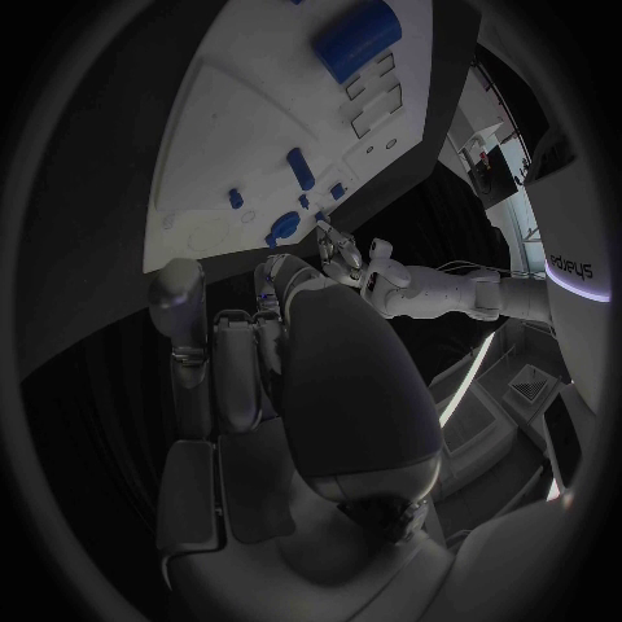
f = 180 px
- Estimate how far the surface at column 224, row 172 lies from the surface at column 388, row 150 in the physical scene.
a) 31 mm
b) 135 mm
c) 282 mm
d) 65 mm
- c
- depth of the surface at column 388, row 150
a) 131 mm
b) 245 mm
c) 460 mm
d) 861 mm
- b
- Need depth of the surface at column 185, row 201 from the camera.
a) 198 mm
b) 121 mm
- b
